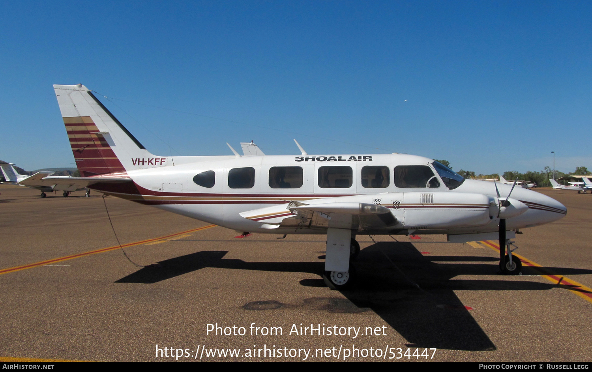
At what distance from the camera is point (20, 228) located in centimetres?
1480

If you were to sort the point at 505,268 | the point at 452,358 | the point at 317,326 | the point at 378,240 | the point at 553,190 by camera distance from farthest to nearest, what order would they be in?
the point at 553,190
the point at 378,240
the point at 505,268
the point at 317,326
the point at 452,358

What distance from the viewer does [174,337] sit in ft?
14.7

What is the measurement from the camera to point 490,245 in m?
11.1

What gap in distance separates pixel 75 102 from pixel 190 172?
400 centimetres

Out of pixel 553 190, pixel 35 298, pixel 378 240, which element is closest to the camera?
pixel 35 298

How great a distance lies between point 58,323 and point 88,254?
212 inches

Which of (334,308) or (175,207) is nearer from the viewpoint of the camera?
(334,308)

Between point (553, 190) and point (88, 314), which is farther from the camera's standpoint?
point (553, 190)

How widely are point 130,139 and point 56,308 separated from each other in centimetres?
495

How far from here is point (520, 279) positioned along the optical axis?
7031mm

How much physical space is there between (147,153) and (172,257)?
2927 mm

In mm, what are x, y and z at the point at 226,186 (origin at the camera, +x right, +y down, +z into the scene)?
(-1620, 9, 7914)

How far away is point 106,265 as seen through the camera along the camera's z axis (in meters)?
8.44

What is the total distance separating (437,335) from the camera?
449cm

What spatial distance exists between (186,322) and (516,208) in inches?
243

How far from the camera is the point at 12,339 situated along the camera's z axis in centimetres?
443

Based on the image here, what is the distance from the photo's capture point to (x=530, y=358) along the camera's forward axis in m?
3.85

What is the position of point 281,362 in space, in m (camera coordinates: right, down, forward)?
(-0.17, 2.03, 3.92)

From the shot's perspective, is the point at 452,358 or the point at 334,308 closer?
the point at 452,358

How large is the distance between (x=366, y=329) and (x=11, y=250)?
10917 mm

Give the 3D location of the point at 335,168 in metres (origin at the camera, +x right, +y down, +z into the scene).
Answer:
(0.88, -0.39, 7.59)

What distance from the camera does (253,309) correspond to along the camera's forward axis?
5.50 m
